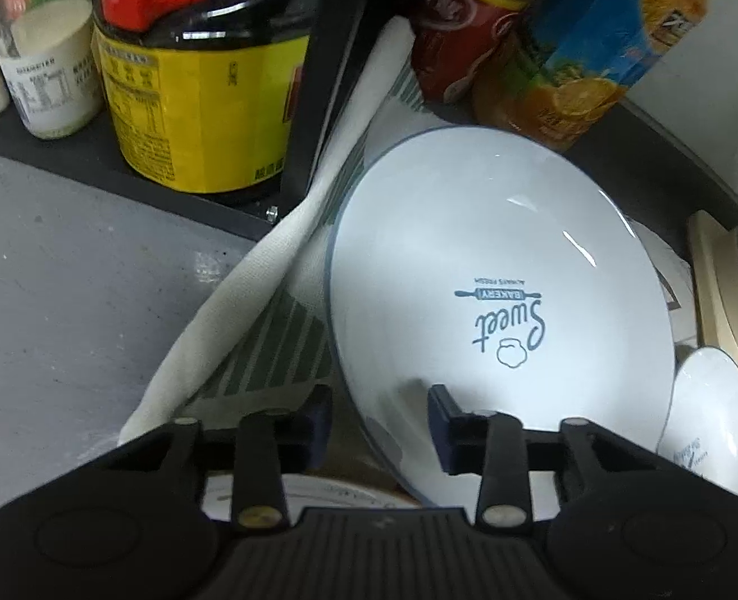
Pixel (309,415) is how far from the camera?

~10.4 centimeters

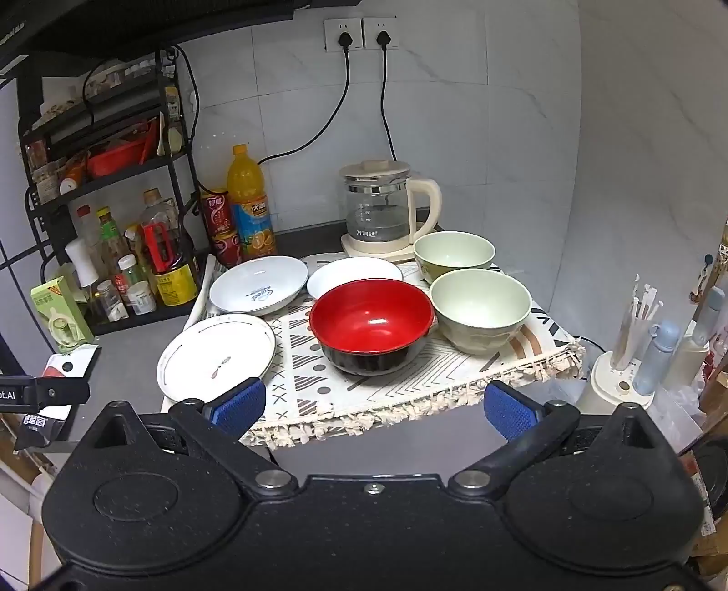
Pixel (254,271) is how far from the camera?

~67.8 centimeters

